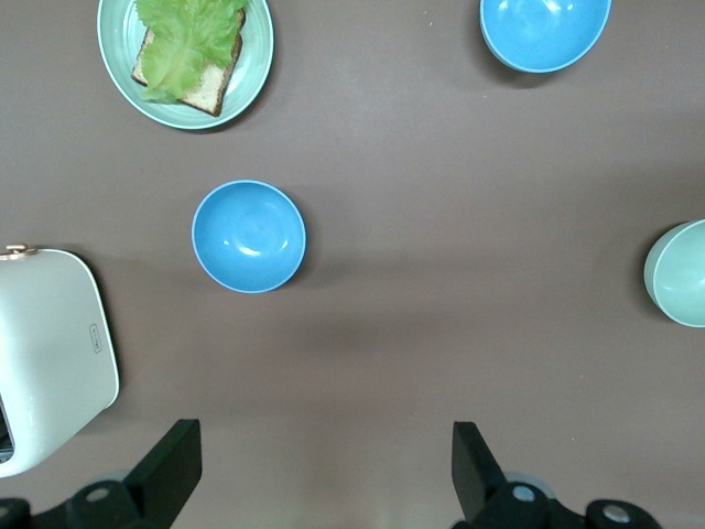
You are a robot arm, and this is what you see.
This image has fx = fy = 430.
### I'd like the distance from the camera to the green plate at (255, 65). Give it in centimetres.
Its depth is about 50.2 centimetres.

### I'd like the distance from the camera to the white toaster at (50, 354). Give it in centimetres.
Roughly 46.8 centimetres from the viewpoint.

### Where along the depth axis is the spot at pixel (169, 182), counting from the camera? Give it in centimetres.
It's about 54.1 centimetres away.

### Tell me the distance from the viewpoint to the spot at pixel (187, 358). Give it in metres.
About 0.595 metres.

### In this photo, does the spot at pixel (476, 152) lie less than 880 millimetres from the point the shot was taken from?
Yes.

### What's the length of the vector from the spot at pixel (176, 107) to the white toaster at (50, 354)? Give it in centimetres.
That's roughly 31.8 centimetres.

